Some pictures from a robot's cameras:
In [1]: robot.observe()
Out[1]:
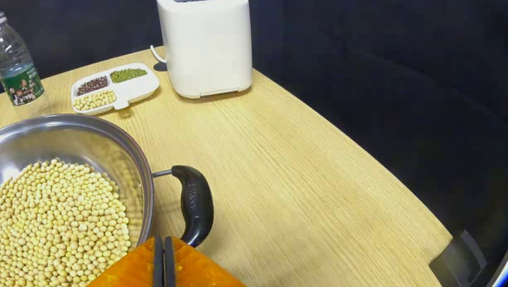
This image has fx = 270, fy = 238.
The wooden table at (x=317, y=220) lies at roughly 245 mm from the camera.
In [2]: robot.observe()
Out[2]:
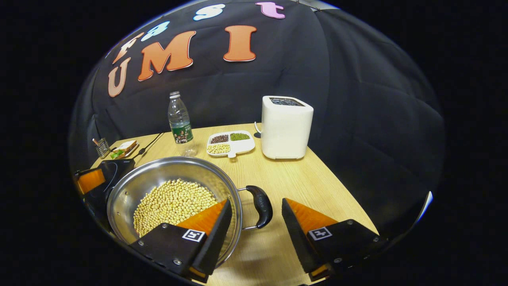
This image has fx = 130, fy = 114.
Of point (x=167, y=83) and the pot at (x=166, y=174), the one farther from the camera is point (x=167, y=83).
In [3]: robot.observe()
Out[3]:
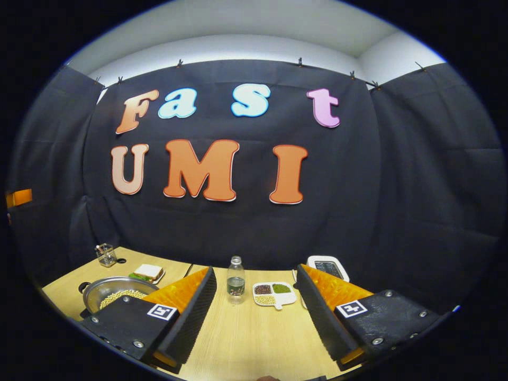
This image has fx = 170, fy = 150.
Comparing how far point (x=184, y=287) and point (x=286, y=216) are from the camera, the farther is point (x=286, y=216).
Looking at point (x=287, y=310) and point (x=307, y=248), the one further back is point (x=307, y=248).
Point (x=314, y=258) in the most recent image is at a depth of 548 mm.
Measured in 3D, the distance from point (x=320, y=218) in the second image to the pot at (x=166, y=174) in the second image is 306 mm.
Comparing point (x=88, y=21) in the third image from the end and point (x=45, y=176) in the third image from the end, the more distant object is point (x=88, y=21) in the third image from the end.
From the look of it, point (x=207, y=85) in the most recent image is 739 mm from the camera.
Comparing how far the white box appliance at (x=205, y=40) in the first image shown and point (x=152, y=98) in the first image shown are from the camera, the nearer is the white box appliance at (x=205, y=40) in the first image shown.
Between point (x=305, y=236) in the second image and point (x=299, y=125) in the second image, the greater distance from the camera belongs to point (x=299, y=125) in the second image.
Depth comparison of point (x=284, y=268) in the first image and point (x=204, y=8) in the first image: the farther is point (x=204, y=8) in the first image.
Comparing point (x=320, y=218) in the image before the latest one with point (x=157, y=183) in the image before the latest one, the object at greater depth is point (x=157, y=183) in the image before the latest one.
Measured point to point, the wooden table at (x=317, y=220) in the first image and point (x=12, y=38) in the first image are 468 mm apart.
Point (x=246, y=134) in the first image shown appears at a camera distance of 345 mm.
